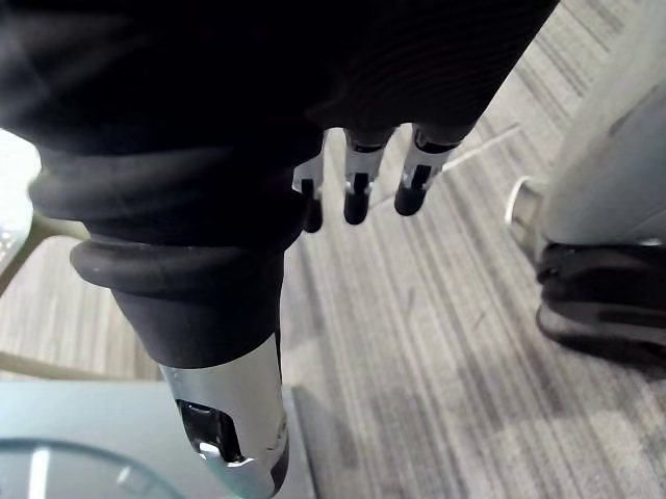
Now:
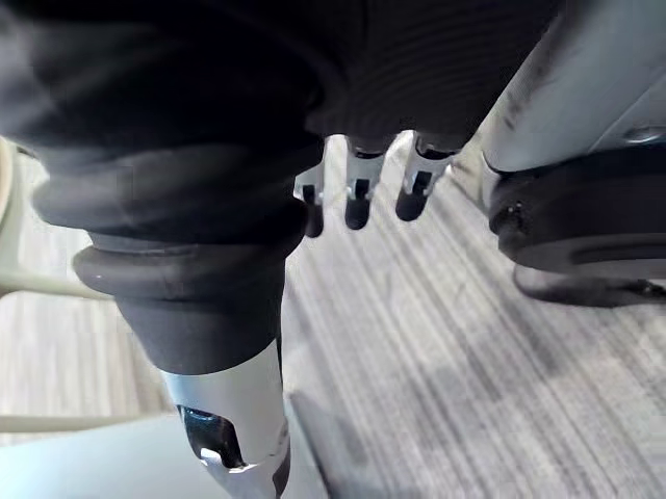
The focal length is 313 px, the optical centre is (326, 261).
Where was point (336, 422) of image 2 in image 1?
[333, 422]
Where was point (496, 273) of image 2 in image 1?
[520, 309]
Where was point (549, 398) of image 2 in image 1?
[550, 437]
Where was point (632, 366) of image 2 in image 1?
[633, 421]
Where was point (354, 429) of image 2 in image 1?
[350, 433]
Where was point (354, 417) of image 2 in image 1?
[352, 421]
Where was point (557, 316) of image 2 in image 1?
[571, 361]
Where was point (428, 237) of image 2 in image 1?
[458, 260]
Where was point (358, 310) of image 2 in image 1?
[375, 319]
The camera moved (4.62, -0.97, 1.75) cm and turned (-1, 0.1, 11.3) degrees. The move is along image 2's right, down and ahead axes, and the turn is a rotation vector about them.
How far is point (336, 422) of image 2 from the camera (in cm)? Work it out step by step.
Match in image 1: (333, 422)
Lens distortion: small
With the camera's turn undone = (333, 422) rotated by (1, -0.1, -11.3) degrees = (363, 411)
Shift in x = 363 − 336 = 27 px
Pixels from centre = 363 − 326 = 37 px
Depth = (focal length × move right − pixels from centre × move ahead) ÷ shift = (313 × 4.62 − 37 × 1.75) ÷ 27 = (1446.06 − 64.75) ÷ 27 = 1381.31 ÷ 27 = 51.2 cm
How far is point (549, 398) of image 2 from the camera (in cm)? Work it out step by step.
Match in image 1: (550, 437)
Lens distortion: small
With the camera's turn undone = (550, 437) rotated by (1, -0.1, -11.3) degrees = (577, 383)
Shift in x = 577 − 549 = 28 px
Pixels from centre = 577 − 326 = 251 px
Depth = (focal length × move right − pixels from centre × move ahead) ÷ shift = (313 × 4.62 − 251 × 1.75) ÷ 28 = (1446.06 − 439.25) ÷ 28 = 1006.81 ÷ 28 = 36.0 cm
